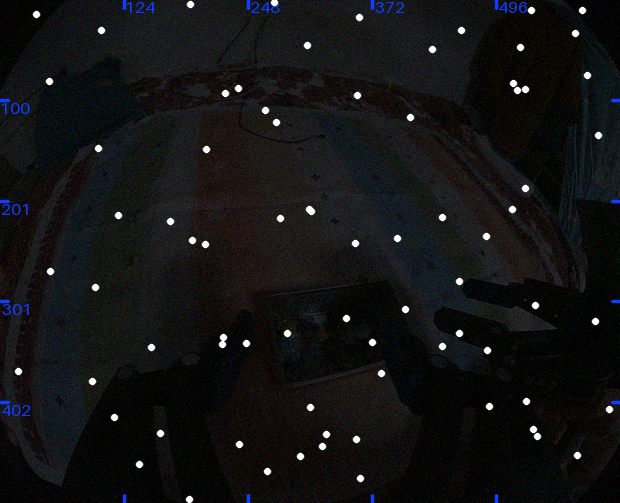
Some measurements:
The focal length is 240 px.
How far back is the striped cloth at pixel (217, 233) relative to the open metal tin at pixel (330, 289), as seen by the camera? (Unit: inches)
3.1
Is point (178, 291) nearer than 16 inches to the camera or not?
Yes
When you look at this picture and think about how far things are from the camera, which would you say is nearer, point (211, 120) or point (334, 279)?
point (334, 279)
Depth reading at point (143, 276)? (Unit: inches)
10.2
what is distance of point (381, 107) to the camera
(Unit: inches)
31.3
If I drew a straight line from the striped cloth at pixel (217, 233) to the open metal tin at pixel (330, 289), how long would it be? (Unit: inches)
7.4
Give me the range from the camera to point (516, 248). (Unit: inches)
19.5
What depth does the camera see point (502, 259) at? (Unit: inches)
17.6
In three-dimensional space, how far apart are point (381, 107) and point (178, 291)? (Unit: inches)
36.9
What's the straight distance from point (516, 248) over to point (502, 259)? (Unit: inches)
5.0
